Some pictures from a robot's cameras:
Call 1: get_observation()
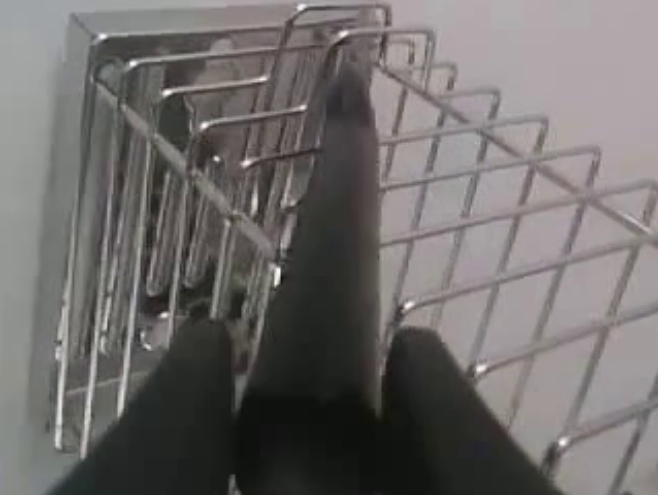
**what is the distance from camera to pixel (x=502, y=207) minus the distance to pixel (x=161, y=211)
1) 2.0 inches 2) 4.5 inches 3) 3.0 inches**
2) 4.5 inches

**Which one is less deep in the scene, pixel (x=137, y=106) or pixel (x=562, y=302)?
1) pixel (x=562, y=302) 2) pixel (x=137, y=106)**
2) pixel (x=137, y=106)

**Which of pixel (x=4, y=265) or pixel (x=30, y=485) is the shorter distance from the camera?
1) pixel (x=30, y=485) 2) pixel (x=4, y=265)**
2) pixel (x=4, y=265)

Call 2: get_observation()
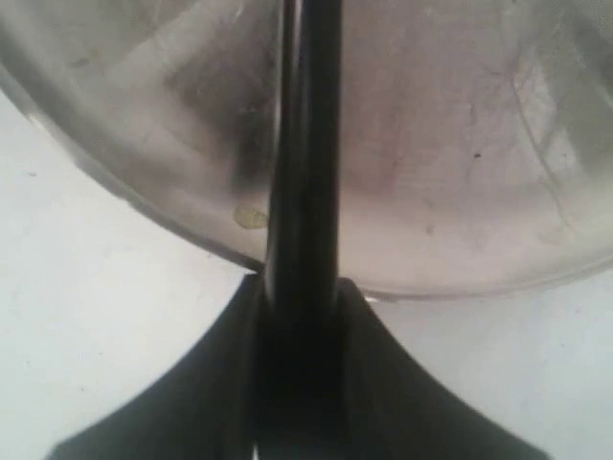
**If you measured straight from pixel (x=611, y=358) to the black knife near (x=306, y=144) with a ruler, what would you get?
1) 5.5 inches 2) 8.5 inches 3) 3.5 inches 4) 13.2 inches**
1) 5.5 inches

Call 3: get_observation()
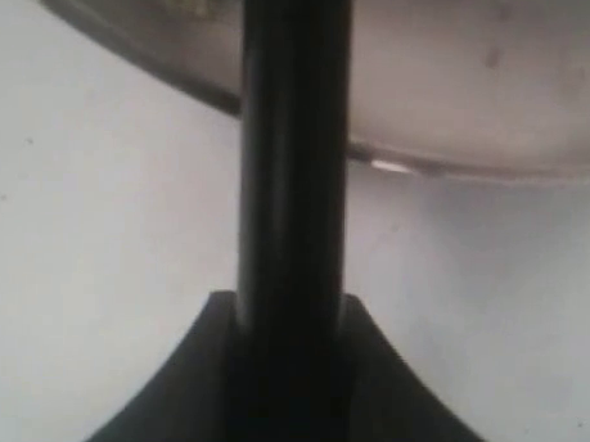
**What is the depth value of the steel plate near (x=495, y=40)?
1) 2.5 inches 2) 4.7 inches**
2) 4.7 inches

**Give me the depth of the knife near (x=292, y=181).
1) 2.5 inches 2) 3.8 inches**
2) 3.8 inches

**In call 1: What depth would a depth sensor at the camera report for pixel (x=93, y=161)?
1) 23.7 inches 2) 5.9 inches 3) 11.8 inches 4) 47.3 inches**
3) 11.8 inches

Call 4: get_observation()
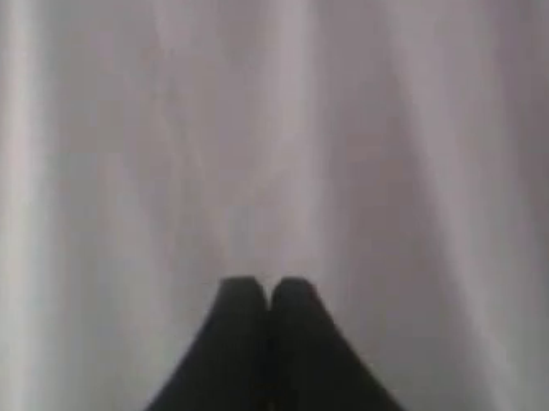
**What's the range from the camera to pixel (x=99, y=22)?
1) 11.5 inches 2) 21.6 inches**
2) 21.6 inches

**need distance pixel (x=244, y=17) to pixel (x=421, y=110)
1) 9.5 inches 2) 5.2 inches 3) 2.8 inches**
2) 5.2 inches

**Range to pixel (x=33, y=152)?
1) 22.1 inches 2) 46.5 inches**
1) 22.1 inches

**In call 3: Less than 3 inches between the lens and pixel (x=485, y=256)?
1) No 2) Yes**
1) No

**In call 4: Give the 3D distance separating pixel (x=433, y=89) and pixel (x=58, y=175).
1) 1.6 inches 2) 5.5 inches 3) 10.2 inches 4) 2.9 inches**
3) 10.2 inches

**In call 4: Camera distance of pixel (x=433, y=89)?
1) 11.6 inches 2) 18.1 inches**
2) 18.1 inches

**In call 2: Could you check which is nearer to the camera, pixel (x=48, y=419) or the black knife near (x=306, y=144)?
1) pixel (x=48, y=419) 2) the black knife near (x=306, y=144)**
2) the black knife near (x=306, y=144)

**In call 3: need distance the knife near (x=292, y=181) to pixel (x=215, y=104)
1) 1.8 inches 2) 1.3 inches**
2) 1.3 inches

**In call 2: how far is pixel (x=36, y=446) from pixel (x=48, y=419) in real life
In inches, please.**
0.4 inches

